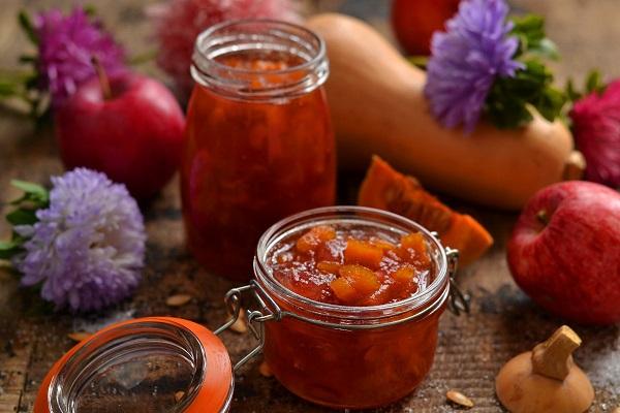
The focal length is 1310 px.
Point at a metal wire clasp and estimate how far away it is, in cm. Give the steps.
Pixel: (251, 315)
Edges: (249, 359), (252, 280)
Span in pixels = sqrt((252 - 249)^2 + (359 - 280)^2) = 79 px
Actual span: about 3.7 cm
Distance = focal length * actual span / span in pixels = 1310 * 3.7 / 79 = 61.4 cm
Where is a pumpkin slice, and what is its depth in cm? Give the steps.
Pixel: (423, 210)
Edges: (366, 175), (487, 249)
Span in pixels = sqrt((487 - 366)^2 + (249 - 175)^2) = 142 px
Actual span: about 7.6 cm
Distance = focal length * actual span / span in pixels = 1310 * 7.6 / 142 = 70.1 cm
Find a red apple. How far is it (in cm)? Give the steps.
Pixel: (123, 131)
Edges: (59, 107), (180, 154)
Span in pixels = sqrt((180 - 59)^2 + (154 - 107)^2) = 130 px
Actual span: about 7.3 cm
Distance = focal length * actual span / span in pixels = 1310 * 7.3 / 130 = 73.6 cm
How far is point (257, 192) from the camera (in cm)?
66.6
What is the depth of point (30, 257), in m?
0.657
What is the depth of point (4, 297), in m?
0.683
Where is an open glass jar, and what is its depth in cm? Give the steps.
Pixel: (253, 137)
Edges: (228, 276), (276, 22)
Span in pixels = sqrt((276 - 228)^2 + (276 - 22)^2) = 258 px
Actual span: about 13.2 cm
Distance = focal length * actual span / span in pixels = 1310 * 13.2 / 258 = 67.0 cm
